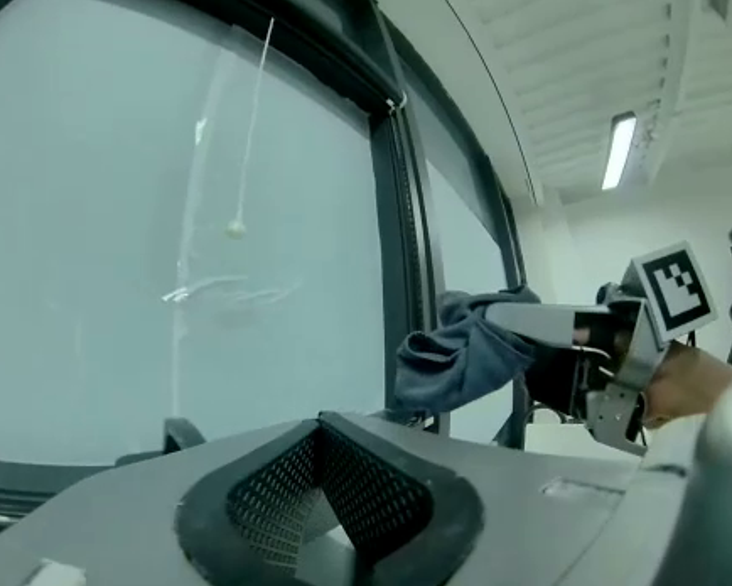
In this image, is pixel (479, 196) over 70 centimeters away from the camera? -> yes
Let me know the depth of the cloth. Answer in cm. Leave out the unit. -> 23.2
